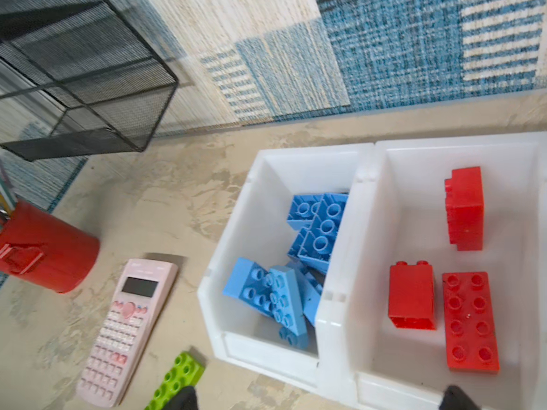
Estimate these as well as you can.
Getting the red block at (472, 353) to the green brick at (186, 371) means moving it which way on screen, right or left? left
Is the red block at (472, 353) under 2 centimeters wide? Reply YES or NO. NO
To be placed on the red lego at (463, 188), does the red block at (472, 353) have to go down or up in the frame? up
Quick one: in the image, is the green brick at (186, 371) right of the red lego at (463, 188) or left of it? left
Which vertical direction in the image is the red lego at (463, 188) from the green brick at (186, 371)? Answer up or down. up
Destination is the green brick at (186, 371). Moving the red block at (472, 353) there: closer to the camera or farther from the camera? farther
